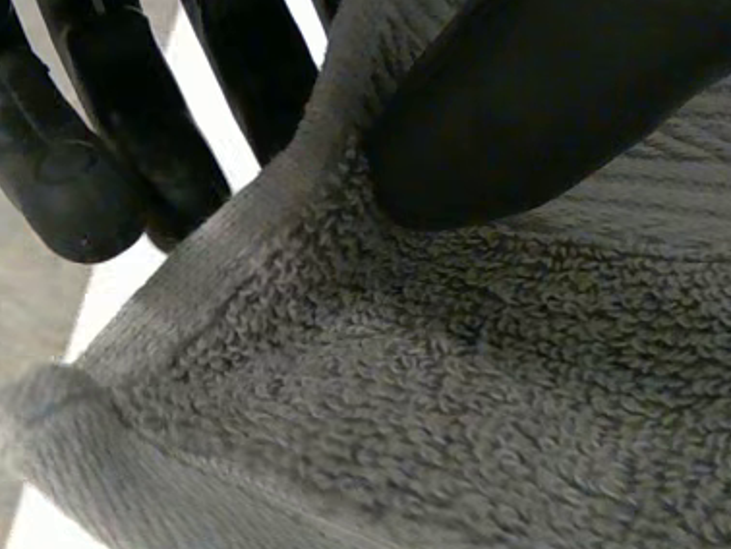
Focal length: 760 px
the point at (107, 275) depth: 0.528 metres
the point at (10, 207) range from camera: 0.533 metres
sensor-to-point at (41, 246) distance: 0.547 metres
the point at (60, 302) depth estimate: 0.560 metres
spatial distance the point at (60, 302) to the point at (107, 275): 0.061 metres
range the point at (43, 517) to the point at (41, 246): 0.194 metres
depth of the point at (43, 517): 0.487 metres
